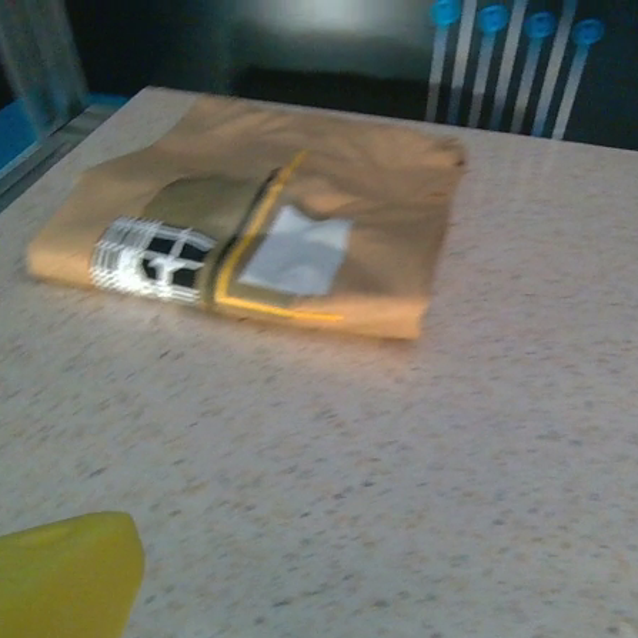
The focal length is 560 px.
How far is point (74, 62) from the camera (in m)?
0.47
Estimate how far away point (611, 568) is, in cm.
20.5
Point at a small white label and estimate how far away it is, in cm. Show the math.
Location: (300, 256)
Edge pixels: (263, 244), (342, 262)
Apparent span = √((342 − 263)² + (262 − 244)²) = 81 px
Physical span ≈ 4.2 cm
Distance = focal length × physical span / apparent span = 560 × 4.2 / 81 = 29.0 cm
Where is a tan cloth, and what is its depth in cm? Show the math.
Location: (259, 213)
Edge pixels: (77, 182), (442, 241)
Apparent span = √((442 − 77)² + (241 − 182)²) = 370 px
Physical span ≈ 20.2 cm
Distance = focal length × physical span / apparent span = 560 × 20.2 / 370 = 30.6 cm
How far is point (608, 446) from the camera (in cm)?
24.6
